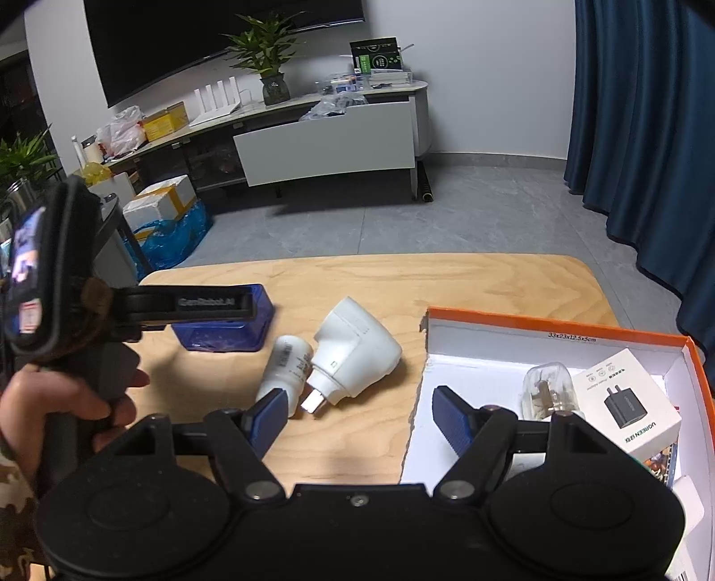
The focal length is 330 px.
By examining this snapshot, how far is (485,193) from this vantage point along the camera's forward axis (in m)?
1.181

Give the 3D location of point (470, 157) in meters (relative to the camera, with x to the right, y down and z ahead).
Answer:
(0.505, -0.722, 1.346)

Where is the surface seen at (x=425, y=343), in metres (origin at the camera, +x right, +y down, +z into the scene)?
(0.048, 0.021, 0.240)

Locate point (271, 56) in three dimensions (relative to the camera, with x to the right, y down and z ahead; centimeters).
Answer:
(-31.8, -92.3, 89.3)

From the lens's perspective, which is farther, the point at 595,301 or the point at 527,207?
the point at 527,207

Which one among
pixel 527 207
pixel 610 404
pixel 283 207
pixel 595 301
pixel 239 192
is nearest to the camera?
pixel 610 404

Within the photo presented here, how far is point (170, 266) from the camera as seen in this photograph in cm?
110.4

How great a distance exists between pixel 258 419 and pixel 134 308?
96 mm

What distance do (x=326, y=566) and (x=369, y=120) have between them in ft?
3.414

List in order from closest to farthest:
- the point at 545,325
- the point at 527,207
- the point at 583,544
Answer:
the point at 583,544 < the point at 545,325 < the point at 527,207

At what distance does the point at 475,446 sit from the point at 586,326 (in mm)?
171

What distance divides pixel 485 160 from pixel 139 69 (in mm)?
1728

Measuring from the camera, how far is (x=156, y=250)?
103.6cm

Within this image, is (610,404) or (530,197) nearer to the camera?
(610,404)

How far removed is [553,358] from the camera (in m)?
0.210

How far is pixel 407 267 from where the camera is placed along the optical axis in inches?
12.82

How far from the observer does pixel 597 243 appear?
2.973 ft

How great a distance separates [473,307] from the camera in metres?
0.278

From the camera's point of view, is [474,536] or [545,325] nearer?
[474,536]

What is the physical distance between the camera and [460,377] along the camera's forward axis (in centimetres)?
22.7

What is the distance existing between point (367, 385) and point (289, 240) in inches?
38.05

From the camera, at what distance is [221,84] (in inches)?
43.15

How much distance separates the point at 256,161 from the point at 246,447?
1115 millimetres
